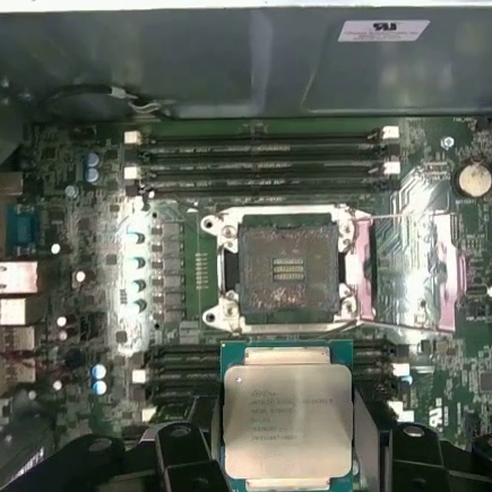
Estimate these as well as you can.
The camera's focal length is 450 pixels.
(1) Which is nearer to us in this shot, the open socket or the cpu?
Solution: The cpu.
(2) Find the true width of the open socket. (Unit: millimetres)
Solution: 86 millimetres.
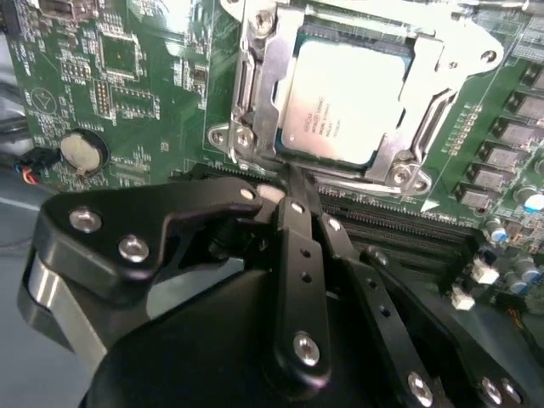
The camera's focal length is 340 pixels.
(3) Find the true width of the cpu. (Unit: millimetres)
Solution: 44 millimetres.
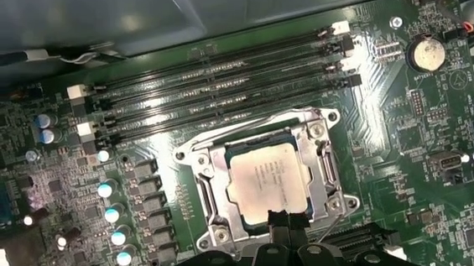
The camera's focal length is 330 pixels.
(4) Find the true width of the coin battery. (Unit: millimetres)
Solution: 24 millimetres.
